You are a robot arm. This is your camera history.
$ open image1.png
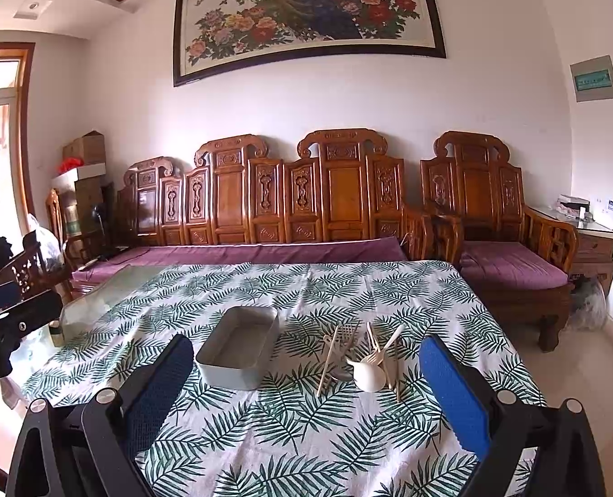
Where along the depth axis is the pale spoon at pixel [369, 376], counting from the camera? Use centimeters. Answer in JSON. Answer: {"value_cm": 42.9}
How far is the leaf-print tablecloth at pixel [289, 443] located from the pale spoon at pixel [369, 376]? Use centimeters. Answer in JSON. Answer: {"value_cm": 17.7}
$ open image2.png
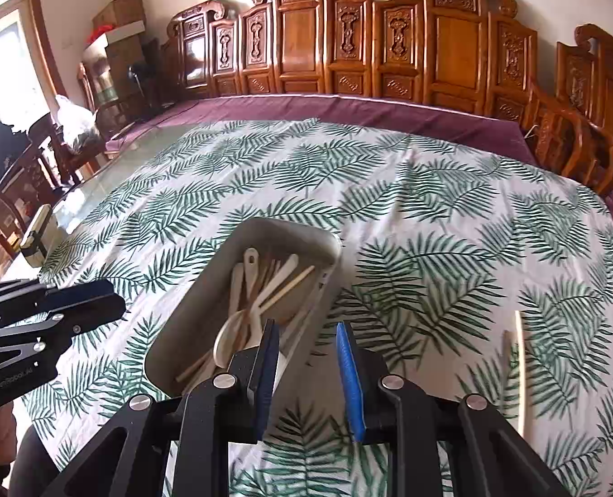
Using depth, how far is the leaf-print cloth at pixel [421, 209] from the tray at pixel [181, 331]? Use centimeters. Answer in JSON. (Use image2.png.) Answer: {"value_cm": 33.8}
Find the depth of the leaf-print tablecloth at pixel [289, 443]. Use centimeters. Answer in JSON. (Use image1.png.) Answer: {"value_cm": 32.9}
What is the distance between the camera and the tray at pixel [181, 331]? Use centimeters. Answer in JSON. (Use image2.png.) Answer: {"value_cm": 24.3}
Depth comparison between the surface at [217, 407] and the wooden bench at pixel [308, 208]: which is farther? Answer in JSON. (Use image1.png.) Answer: {"value": "wooden bench at pixel [308, 208]"}
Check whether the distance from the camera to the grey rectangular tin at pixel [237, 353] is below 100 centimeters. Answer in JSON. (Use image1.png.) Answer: {"value": true}
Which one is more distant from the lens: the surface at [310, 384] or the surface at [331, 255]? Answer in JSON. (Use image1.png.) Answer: {"value": "surface at [331, 255]"}
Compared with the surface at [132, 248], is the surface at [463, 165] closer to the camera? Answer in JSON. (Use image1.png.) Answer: {"value": true}
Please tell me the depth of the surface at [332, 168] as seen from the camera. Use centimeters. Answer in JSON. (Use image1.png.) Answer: {"value_cm": 156.6}
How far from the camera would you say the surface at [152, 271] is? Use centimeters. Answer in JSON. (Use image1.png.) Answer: {"value_cm": 103.0}
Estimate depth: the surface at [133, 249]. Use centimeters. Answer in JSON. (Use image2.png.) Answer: {"value_cm": 38.7}
